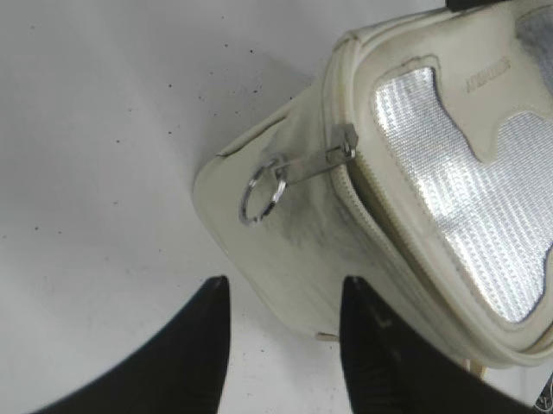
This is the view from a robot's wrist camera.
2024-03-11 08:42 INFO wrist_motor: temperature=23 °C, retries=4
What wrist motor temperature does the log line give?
23 °C

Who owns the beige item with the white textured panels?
I can't tell from the photo who owns it.

How far to the left or right of where the gripper is pointing is the spot seen at (369, 205)?
It comes to 1.1 in to the right.

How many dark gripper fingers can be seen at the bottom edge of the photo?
Two dark gripper fingers can be seen.

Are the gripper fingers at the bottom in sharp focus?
No, they look blurry.

